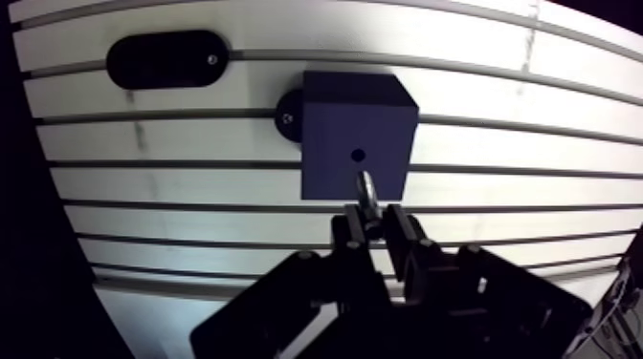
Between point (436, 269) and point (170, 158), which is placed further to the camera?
point (170, 158)

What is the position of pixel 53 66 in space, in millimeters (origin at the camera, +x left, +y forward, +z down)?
(232, 264, -107)

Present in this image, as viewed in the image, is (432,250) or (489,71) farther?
(489,71)

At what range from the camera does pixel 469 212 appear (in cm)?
36.5

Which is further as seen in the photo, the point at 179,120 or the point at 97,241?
the point at 97,241

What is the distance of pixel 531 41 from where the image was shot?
25.9cm

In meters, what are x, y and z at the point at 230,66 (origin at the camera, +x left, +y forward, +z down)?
(0.061, 0.276, -0.093)

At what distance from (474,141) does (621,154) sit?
0.22 meters

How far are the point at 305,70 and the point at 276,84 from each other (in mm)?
27

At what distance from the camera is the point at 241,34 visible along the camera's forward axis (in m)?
0.26

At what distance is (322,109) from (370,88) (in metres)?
0.05

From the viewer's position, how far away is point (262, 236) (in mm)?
375

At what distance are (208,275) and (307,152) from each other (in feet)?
0.80

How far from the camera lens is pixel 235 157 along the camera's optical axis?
1.056 ft

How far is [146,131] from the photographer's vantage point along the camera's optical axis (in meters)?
0.30

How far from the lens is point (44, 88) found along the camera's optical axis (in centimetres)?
27.4

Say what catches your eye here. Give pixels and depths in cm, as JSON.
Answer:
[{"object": "slotted table", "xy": [497, 124], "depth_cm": 31.0}, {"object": "black oval holder", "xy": [165, 59], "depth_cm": 25.8}, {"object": "dark blue block", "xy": [356, 134], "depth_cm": 23.3}, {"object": "screw", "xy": [288, 116], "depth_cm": 28.9}]

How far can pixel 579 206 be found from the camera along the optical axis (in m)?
0.37
